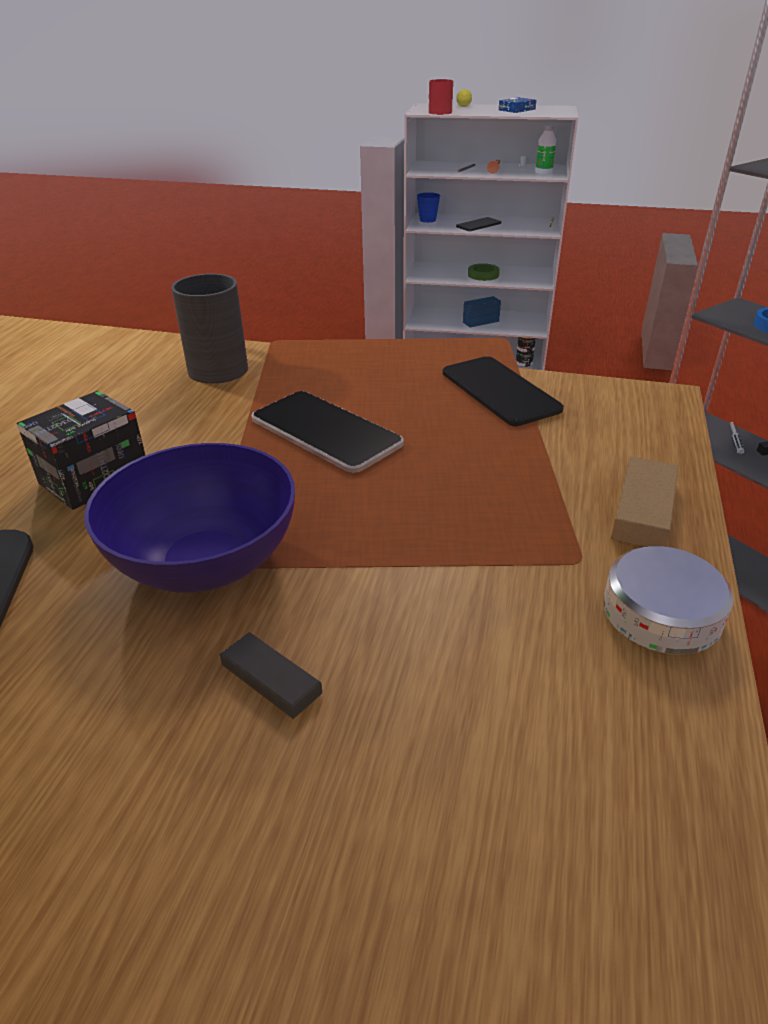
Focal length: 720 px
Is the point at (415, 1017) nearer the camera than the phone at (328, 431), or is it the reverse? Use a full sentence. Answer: Between the point at (415, 1017) and the phone at (328, 431), the lens is nearest to the point at (415, 1017).
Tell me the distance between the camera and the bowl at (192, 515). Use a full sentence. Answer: Judging by eye, the bowl at (192, 515) is 62.4 centimeters from the camera.
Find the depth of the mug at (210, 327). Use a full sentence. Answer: From the viewpoint of this photo, the mug at (210, 327) is 80.6 centimeters away.
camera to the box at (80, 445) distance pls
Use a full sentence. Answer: The box at (80, 445) sits 63.0 centimeters from the camera.
